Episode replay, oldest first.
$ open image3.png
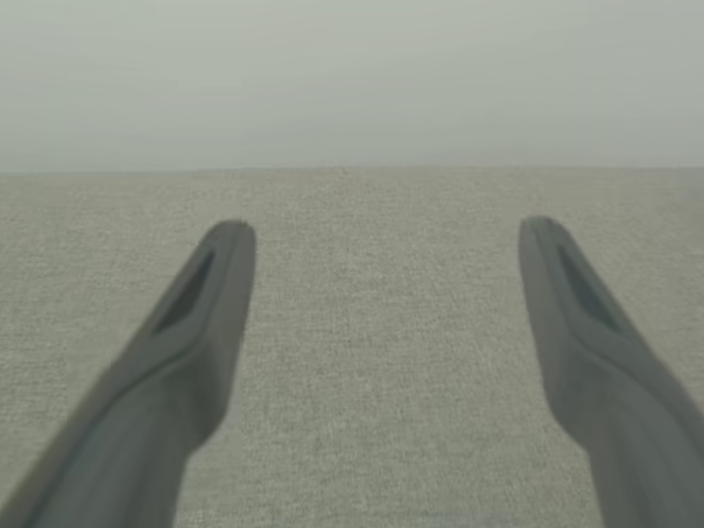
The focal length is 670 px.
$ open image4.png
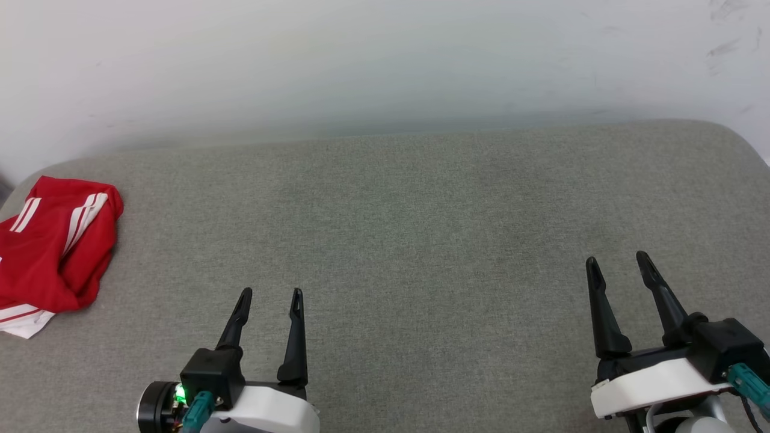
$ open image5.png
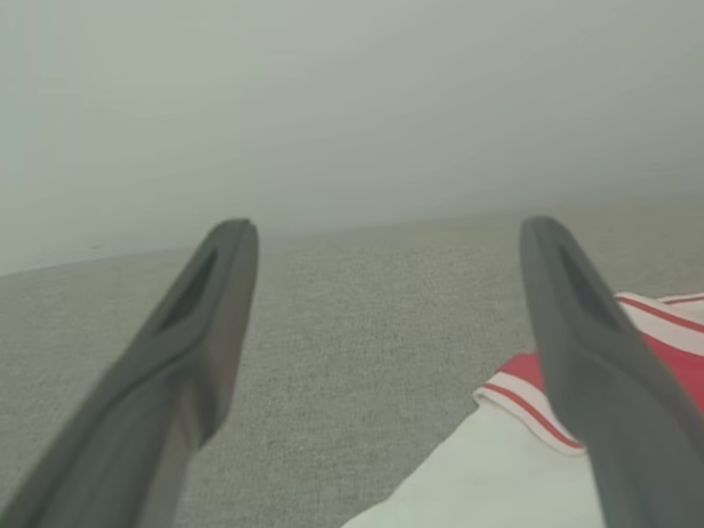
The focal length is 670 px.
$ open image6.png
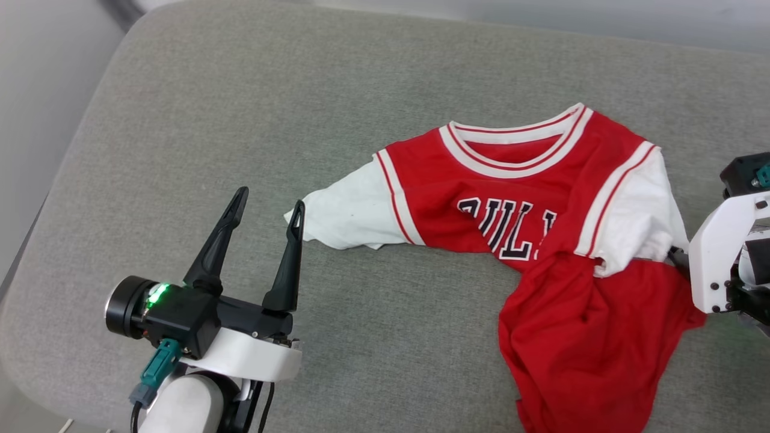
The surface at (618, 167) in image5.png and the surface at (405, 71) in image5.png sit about 0.231m from each other.
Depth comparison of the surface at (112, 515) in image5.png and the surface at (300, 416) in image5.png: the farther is the surface at (300, 416) in image5.png.
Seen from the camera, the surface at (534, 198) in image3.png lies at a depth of 0.446m.
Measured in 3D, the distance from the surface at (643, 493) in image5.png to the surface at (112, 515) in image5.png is 0.051m.
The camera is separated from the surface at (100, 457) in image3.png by 0.071m.
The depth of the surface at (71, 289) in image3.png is 0.354m.
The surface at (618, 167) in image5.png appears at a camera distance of 0.632m.
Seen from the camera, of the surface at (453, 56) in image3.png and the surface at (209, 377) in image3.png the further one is the surface at (453, 56) in image3.png.
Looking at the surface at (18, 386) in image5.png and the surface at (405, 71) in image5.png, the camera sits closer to the surface at (18, 386) in image5.png.
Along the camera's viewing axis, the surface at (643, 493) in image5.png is 0.065m out.
